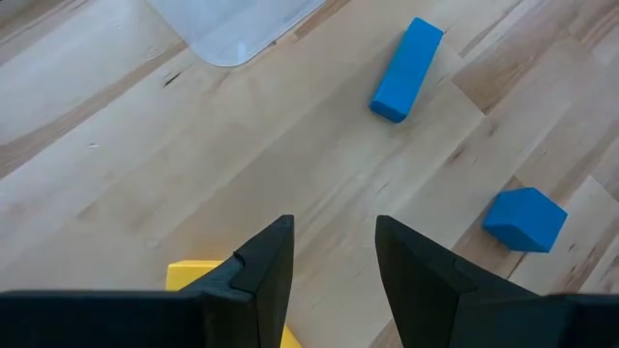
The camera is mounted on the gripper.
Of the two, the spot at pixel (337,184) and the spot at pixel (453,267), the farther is the spot at pixel (337,184).
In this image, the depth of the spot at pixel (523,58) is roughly 0.25 m.
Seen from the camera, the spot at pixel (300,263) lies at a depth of 0.20 m.
